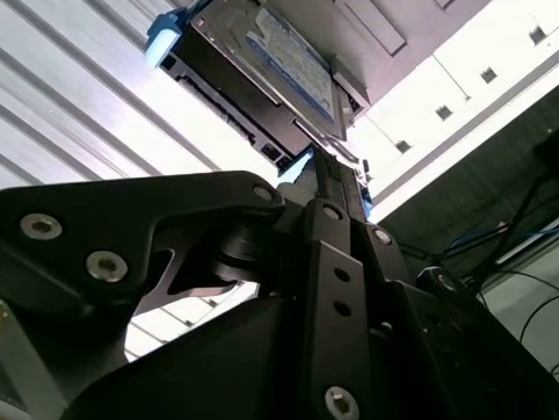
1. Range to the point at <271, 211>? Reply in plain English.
Roughly 113 mm.
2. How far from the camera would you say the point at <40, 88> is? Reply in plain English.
I'd estimate 351 mm.
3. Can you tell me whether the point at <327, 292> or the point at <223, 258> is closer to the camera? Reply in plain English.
Closer: the point at <327, 292>
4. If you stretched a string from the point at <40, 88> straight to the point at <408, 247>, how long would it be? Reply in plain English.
I'd say 1234 mm.
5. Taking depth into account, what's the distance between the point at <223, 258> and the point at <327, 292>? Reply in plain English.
I get 36 mm.
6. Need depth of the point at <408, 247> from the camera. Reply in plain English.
About 1417 mm.
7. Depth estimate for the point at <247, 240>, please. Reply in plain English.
I'd say 114 mm.
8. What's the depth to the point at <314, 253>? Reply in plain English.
Roughly 98 mm from the viewpoint.
